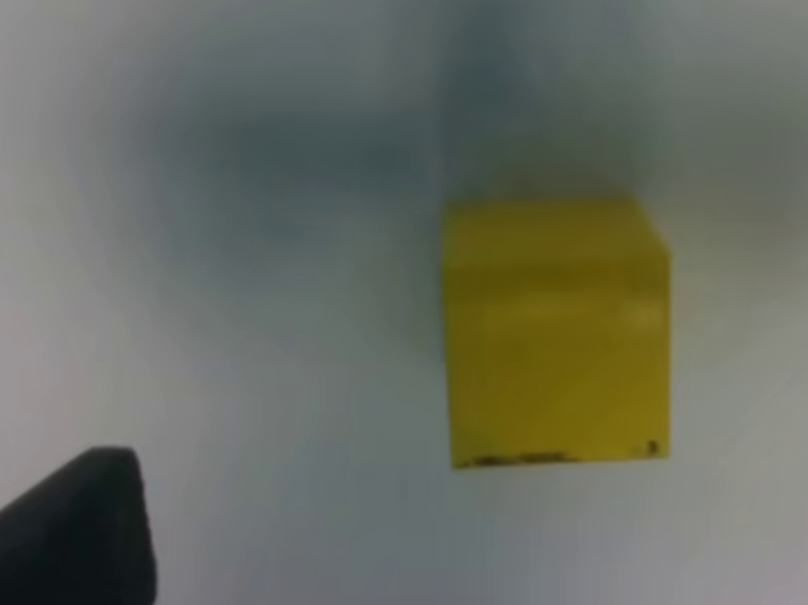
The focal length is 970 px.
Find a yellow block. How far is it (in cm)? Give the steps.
Position in the image: (554, 283)
Edge pixels: (447, 335), (670, 330)
Span in pixels = √((670 - 447)² + (335 - 330)²) = 223 px
True span ≈ 3.9 cm
Depth = focal length × true span / span in pixels = 970 × 3.9 / 223 = 17.0 cm
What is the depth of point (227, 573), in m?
0.231
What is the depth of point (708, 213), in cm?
20.9
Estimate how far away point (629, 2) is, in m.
0.197
